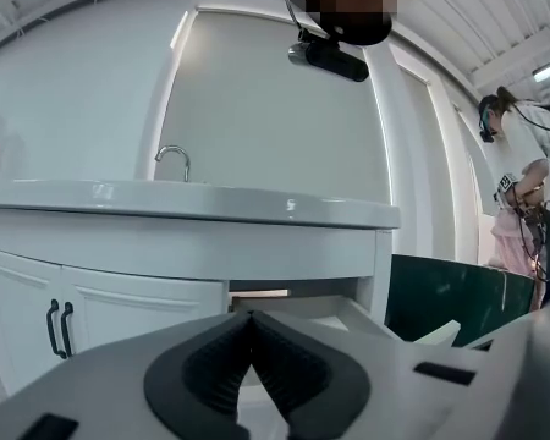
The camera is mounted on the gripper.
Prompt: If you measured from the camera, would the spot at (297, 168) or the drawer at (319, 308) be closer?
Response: drawer at (319, 308)

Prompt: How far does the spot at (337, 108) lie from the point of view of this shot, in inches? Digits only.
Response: 45.3

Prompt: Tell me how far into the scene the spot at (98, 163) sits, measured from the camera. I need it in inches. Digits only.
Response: 23.1

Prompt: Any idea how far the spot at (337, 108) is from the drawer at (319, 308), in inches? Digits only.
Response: 50.3

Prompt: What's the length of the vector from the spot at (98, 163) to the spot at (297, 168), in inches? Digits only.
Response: 39.7

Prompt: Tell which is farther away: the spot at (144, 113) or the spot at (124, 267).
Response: spot at (144, 113)

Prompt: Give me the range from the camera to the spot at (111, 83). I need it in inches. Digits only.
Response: 24.1

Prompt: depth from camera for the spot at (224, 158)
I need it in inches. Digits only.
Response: 36.0

